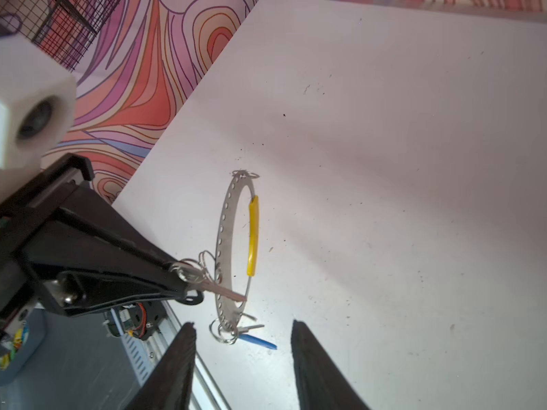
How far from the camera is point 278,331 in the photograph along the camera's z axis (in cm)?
36.5

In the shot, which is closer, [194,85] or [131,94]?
[131,94]

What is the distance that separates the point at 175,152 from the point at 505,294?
62.3 cm

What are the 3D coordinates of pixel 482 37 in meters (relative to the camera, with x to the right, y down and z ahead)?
(0.321, -0.245, 0.413)

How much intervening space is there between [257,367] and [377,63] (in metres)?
0.537

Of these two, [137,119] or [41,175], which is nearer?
[41,175]

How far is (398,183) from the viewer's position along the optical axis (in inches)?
15.02

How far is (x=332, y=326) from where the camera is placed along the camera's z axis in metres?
0.347

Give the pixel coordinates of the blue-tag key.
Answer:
(256,341)

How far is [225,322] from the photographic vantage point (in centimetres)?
15.6

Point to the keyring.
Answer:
[221, 227]

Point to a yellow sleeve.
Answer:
[253,236]

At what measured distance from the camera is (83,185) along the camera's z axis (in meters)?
0.141

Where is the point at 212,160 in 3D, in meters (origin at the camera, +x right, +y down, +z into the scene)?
(-0.146, -0.097, 0.517)

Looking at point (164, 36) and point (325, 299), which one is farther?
point (164, 36)

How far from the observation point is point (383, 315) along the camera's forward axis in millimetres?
334

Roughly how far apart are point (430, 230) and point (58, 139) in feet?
1.334

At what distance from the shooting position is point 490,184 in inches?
13.70

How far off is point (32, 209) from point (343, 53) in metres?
0.553

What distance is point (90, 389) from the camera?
0.428 metres
